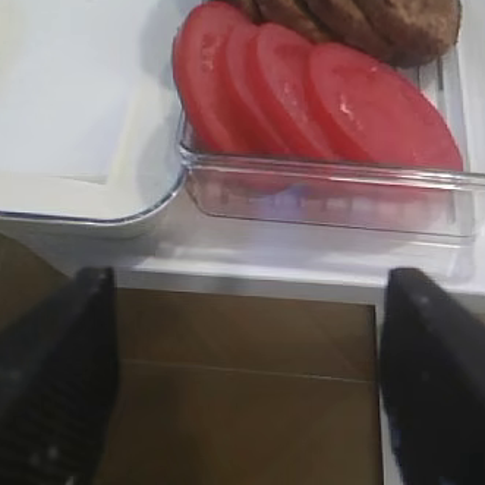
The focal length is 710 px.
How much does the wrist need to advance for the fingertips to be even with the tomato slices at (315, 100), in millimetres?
About 165 mm.
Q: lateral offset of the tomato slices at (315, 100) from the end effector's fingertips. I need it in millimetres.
Right: 26 mm.
